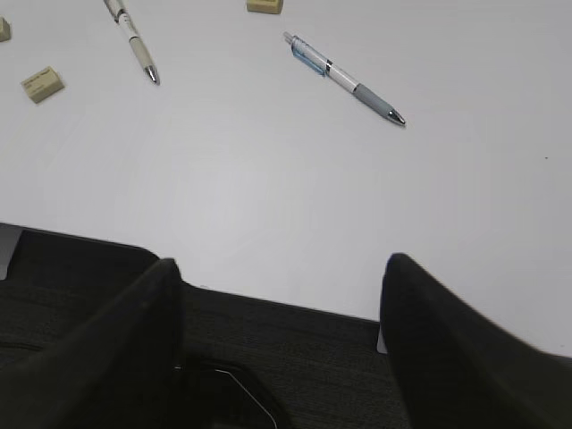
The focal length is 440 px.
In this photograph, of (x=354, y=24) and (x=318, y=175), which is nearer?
(x=318, y=175)

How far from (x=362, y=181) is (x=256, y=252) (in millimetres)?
108

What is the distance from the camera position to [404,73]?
411 millimetres

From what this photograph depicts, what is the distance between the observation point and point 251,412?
945mm

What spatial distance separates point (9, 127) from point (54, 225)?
0.12 metres

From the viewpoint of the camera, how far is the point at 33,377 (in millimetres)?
68

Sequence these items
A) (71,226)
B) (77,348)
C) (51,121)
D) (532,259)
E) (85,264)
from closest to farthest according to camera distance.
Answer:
(77,348)
(532,259)
(71,226)
(51,121)
(85,264)

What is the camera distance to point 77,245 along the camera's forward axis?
45.46 inches

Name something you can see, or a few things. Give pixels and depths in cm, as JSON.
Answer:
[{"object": "blue pen", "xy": [344, 79], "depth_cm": 40.5}, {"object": "cream pen", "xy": [135, 40], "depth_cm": 43.0}, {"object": "eraser", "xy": [41, 82], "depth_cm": 41.8}]

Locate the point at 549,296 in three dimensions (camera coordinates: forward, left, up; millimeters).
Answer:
(337, -199, -75)

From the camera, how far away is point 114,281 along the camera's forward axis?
111.9cm

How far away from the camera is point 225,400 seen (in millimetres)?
945

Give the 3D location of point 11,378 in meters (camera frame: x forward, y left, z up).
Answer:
(0.067, 0.042, -0.028)

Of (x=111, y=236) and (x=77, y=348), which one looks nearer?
(x=77, y=348)

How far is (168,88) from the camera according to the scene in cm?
42.0

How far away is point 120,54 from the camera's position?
43.6 centimetres

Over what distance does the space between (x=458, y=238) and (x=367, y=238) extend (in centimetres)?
7.3

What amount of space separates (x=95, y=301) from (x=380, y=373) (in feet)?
2.35
